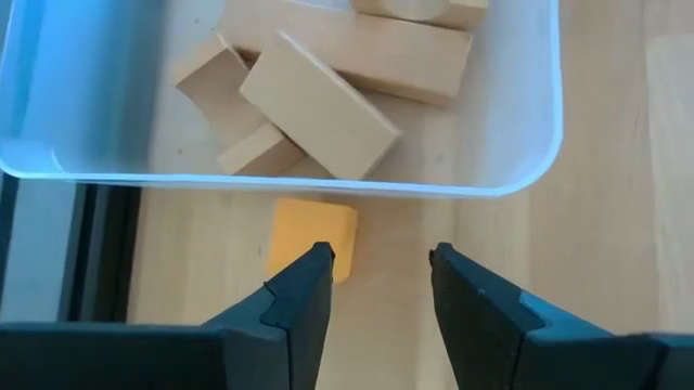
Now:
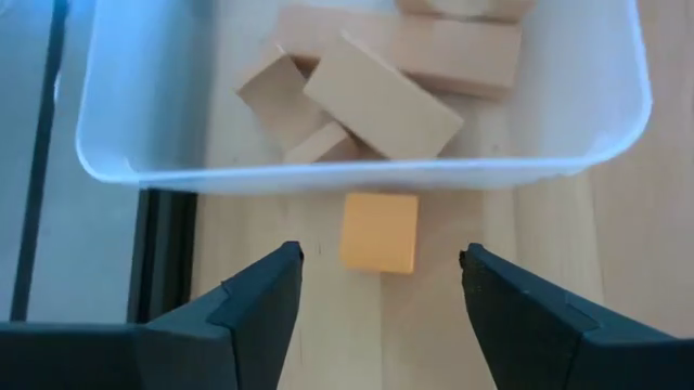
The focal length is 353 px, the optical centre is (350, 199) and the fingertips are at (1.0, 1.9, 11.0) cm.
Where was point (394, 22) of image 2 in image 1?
[345, 19]
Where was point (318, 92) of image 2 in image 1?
[254, 92]
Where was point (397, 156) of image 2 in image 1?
[330, 165]
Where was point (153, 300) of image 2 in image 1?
[85, 299]
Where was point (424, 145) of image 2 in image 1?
[357, 159]
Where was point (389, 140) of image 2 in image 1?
[324, 150]
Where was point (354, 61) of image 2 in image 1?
[289, 63]
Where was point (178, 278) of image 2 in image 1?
[115, 276]
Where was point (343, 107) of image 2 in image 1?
[278, 110]
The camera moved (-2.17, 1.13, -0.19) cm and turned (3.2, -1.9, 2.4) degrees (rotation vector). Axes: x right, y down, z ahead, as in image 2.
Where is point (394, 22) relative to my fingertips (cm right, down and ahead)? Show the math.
Match in image 1: (345, 19)
Lens distortion: small
Without the rotation = (345, 19) rotated by (-3.2, 1.9, -2.4) degrees = (350, 43)
Shift in x = 350 - 394 = -44 px
Pixels from centre = 350 - 350 = 0 px
Depth = (focal length * move right - pixels from centre * move ahead) / shift = (353 * (-2.17) - 0 * (-0.19)) / (-44) = (-766.01 - 0) / (-44) = -766.01 / (-44) = 17.4 cm
Right of the camera = (x - centre x) * depth / focal length = (394 - 350) * 17.4 / 353 = 2.2 cm
Down from the camera = (y - centre y) * depth / focal length = (22 - 199) * 17.4 / 353 = -8.7 cm
Offset = (right, down, depth) - fingertips = (2.2, -8.7, 17.4) - (1.0, 1.9, 11.0) = (1.2, -10.6, 6.4) cm
Between the fingers? no
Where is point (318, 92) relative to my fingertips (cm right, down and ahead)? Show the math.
Match in image 1: (254, 92)
Lens distortion: small
Without the rotation = (254, 92) rotated by (-3.2, 1.9, -2.4) degrees = (264, 118)
Shift in x = 264 - 318 = -54 px
Pixels from centre = 264 - 350 = -86 px
Depth = (focal length * move right - pixels from centre * move ahead) / shift = (353 * (-2.17) - (-86) * (-0.19)) / (-54) = (-766.01 - 16.34) / (-54) = -782.35 / (-54) = 14.5 cm
Right of the camera = (x - centre x) * depth / focal length = (318 - 350) * 14.5 / 353 = -1.3 cm
Down from the camera = (y - centre y) * depth / focal length = (92 - 199) * 14.5 / 353 = -4.4 cm
Offset = (right, down, depth) - fingertips = (-1.3, -4.4, 14.5) - (1.0, 1.9, 11.0) = (-2.3, -6.3, 3.5) cm
Between the fingers? no
